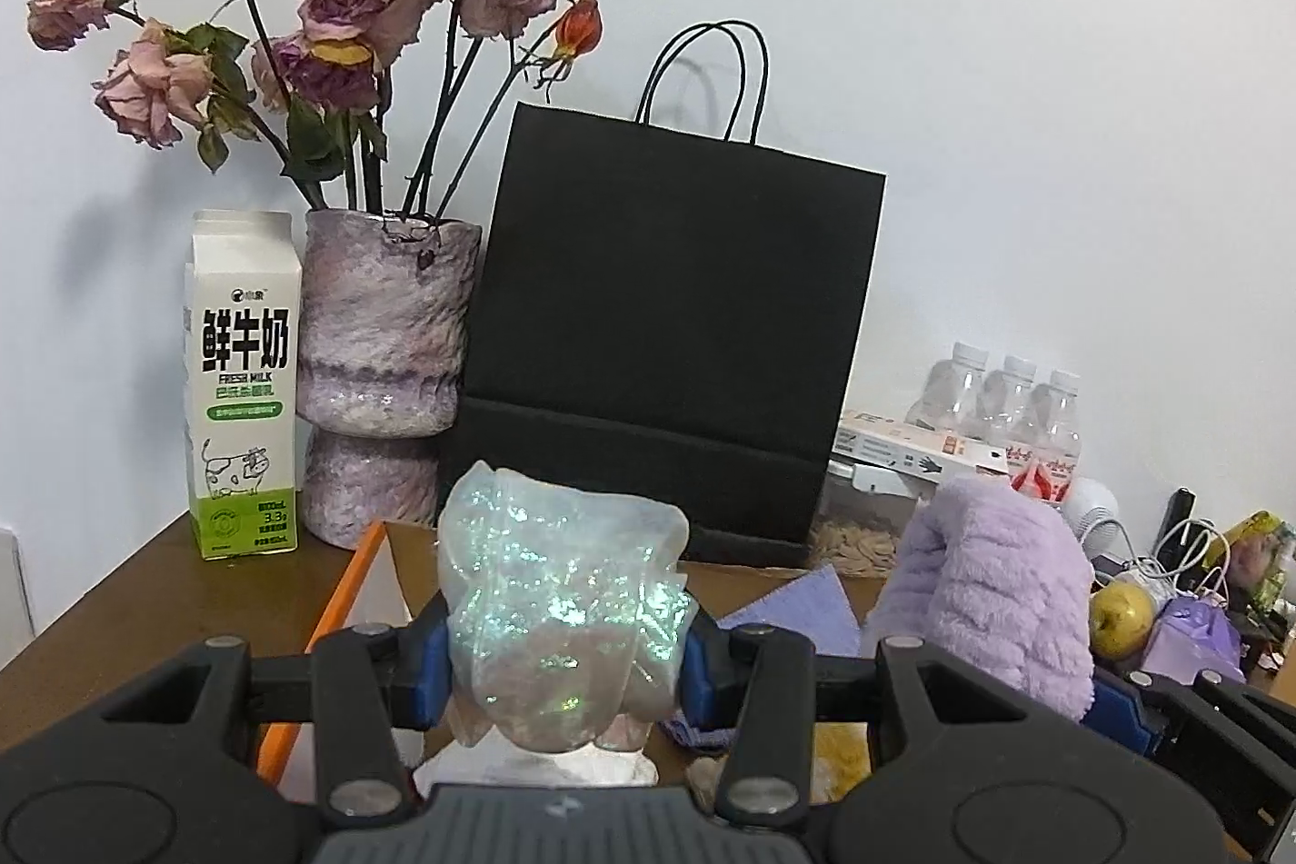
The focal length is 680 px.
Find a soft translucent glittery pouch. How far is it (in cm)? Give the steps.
Position in the image: (571, 608)
Opposite edges: (447, 599), (687, 629)
Apparent size = √((687 − 447)² + (629 − 599)²) = 242 px
True size ≈ 4.6 cm
Distance = focal length × true size ÷ apparent size = 680 × 4.6 ÷ 242 = 12.9 cm
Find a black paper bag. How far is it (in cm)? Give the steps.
Position in the image: (667, 309)
Opposite edges: (475, 293), (846, 379)
Apparent size = √((846 − 475)² + (379 − 293)²) = 381 px
True size ≈ 25.1 cm
Distance = focal length × true size ÷ apparent size = 680 × 25.1 ÷ 381 = 44.8 cm
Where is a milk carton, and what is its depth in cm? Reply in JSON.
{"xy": [243, 272], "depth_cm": 38.1}
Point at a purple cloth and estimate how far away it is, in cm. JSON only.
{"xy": [990, 580], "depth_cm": 12.6}
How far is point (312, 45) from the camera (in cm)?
29.4
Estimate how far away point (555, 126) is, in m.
0.406
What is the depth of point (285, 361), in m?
0.413
